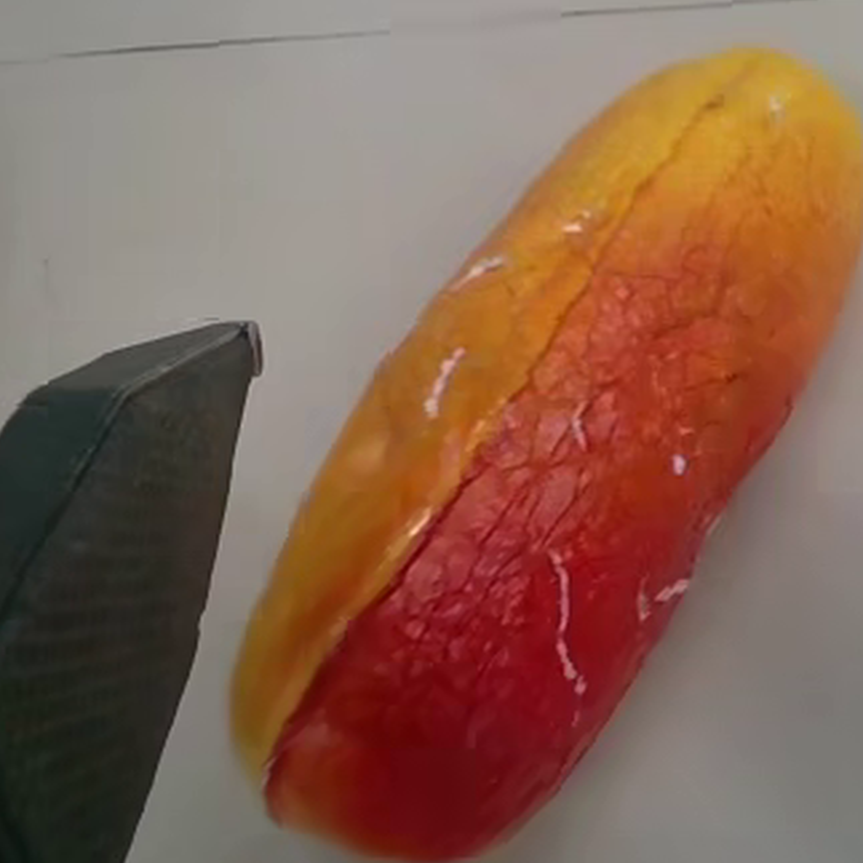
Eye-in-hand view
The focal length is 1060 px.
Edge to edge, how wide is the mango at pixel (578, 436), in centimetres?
approximately 4.2 cm
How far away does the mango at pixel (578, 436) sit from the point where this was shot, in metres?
approximately 0.111 m
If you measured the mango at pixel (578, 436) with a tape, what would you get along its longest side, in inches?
approximately 4.2 in
